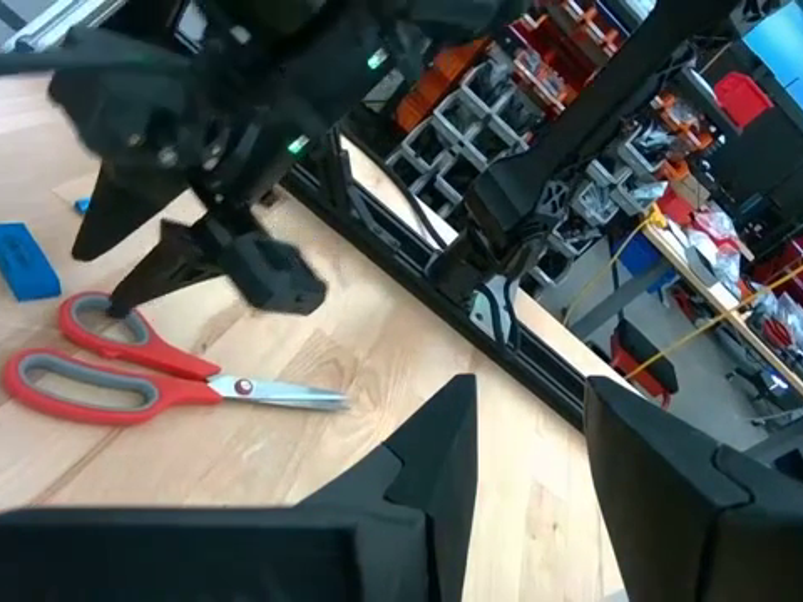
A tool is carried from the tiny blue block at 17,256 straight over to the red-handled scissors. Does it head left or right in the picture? right
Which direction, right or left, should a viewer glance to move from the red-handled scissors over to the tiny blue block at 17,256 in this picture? left
